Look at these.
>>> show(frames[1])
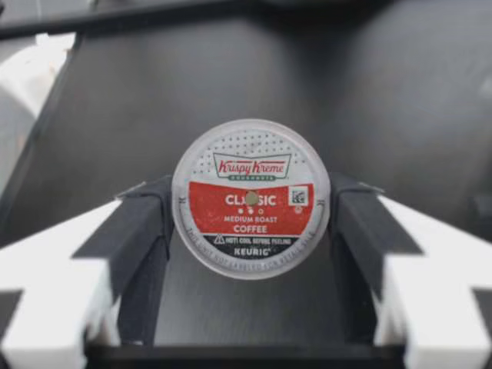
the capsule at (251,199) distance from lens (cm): 11.7
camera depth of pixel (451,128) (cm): 42.6
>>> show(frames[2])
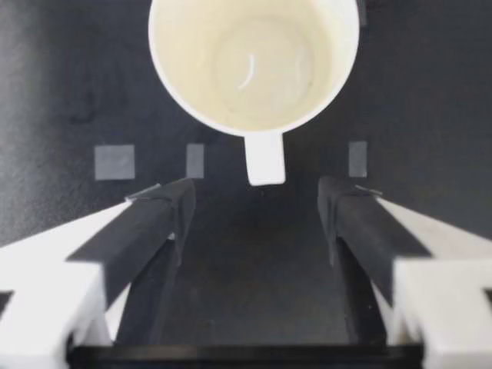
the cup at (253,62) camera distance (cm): 26.2
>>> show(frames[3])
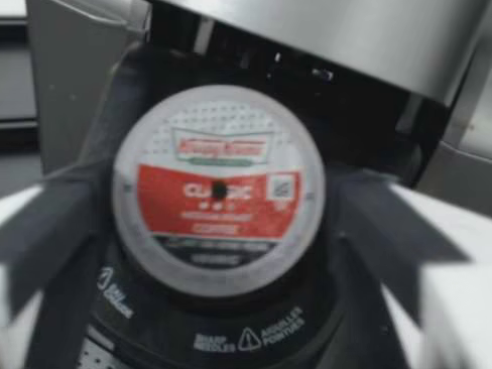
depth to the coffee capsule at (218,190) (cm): 11.7
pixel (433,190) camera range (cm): 24.7
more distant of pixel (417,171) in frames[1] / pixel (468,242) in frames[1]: pixel (417,171) in frames[1]
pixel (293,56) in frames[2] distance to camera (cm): 26.0
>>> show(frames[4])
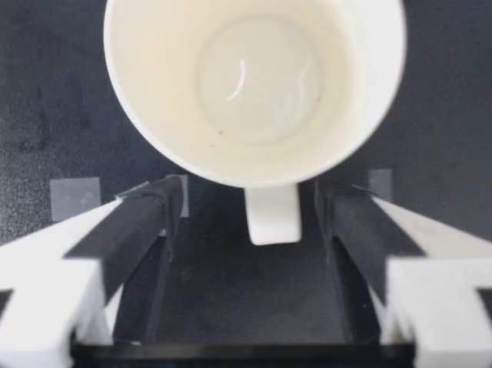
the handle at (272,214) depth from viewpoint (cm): 14.7
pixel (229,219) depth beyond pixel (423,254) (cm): 14.5
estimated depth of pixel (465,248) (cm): 7.3
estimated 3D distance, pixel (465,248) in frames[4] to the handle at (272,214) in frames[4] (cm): 7.8
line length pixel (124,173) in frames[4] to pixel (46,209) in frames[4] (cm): 3.9
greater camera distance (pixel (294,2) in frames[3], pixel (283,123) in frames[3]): pixel (294,2) in frames[3]
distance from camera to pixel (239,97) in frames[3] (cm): 11.8
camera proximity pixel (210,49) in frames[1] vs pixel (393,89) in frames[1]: pixel (393,89) in frames[1]
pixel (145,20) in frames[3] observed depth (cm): 23.4
